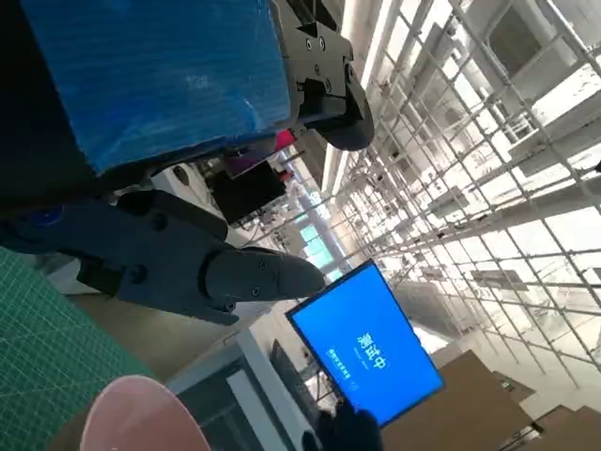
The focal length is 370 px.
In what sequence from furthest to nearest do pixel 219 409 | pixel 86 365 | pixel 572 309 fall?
pixel 572 309
pixel 219 409
pixel 86 365

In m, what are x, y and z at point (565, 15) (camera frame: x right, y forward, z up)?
(1.564, 2.145, 1.246)

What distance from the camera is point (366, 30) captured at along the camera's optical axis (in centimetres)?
369.0

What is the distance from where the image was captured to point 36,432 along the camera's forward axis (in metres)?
0.321

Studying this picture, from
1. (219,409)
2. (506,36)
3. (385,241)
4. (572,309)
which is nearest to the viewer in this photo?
(219,409)

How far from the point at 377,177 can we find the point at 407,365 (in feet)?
14.969

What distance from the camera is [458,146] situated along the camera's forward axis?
3817 millimetres

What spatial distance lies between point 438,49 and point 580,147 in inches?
58.56

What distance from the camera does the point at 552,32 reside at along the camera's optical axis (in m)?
2.252

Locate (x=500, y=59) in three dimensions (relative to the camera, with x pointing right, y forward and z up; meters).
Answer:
(1.497, 2.706, 1.248)

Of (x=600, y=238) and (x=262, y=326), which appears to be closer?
(x=262, y=326)

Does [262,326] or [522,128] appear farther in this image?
[522,128]

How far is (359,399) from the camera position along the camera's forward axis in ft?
4.072

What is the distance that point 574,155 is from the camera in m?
2.604

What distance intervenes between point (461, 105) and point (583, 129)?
1157 mm

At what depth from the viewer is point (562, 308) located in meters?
3.754

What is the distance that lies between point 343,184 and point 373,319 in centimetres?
438.8

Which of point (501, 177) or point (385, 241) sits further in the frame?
point (385, 241)

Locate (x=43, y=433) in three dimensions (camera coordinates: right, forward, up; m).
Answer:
(-0.230, 0.328, -0.185)

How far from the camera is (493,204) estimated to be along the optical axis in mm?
3754

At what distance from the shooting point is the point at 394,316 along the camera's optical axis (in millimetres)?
1226

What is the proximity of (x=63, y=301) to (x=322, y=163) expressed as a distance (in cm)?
496.0

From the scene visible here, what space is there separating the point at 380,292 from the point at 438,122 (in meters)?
3.231
